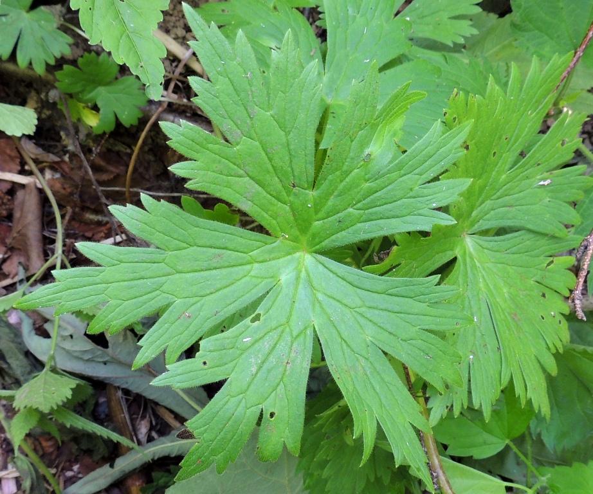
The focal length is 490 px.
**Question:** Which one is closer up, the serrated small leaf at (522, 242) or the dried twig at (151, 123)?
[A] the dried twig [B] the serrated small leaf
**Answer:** B

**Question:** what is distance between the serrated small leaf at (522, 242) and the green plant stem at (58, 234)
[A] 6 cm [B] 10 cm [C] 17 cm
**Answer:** C

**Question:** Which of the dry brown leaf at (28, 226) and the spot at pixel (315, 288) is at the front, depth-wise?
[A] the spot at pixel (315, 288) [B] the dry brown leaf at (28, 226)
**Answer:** A

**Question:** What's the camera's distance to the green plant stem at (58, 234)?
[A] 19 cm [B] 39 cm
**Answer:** A

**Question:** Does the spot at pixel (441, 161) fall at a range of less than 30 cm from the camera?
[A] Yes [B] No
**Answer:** A

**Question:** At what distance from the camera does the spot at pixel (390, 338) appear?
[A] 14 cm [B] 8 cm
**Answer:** A

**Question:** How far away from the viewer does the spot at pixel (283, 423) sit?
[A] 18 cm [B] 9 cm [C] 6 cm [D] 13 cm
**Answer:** D

